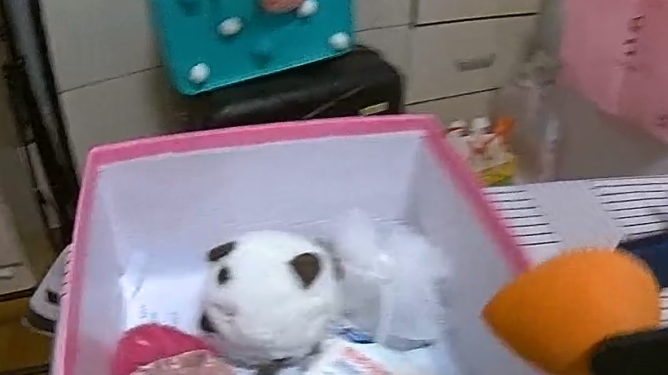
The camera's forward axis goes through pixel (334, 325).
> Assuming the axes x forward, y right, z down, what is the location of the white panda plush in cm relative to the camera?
[30.7, -3.2, 0.9]
